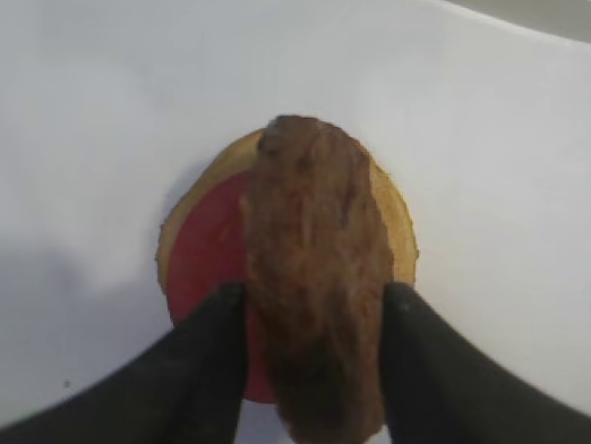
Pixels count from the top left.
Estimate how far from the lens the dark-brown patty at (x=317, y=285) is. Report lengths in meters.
0.110
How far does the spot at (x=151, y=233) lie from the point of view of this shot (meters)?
0.220
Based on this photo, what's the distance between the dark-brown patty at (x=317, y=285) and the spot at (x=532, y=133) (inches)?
5.9
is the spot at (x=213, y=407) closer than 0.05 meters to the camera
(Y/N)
N
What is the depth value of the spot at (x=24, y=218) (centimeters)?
22.1
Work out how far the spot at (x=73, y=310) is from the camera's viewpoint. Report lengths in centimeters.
22.1
